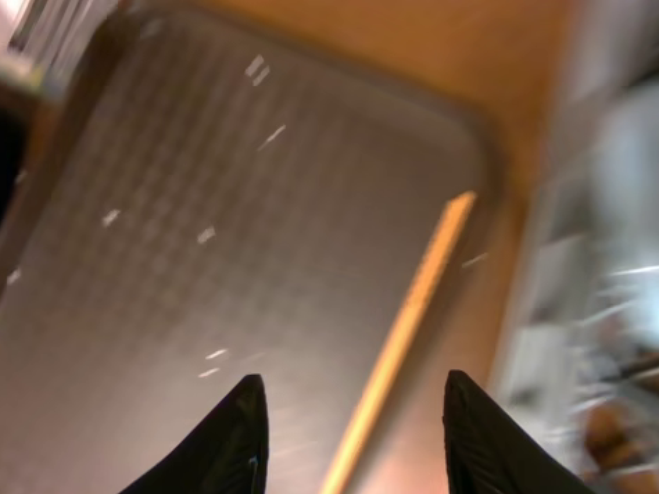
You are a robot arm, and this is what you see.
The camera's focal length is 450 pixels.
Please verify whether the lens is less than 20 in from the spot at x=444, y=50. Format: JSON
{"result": true}
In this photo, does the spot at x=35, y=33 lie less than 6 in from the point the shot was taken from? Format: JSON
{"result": false}
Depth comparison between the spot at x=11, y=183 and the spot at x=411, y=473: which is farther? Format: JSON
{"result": "spot at x=11, y=183"}
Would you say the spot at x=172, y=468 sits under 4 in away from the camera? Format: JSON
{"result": true}
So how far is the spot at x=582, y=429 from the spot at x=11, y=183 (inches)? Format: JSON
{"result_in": 16.7}
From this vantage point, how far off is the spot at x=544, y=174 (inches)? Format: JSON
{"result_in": 10.5}
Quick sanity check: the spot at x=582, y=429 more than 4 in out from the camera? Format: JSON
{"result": true}
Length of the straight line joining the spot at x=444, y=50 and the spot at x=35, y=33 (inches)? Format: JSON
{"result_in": 10.2}
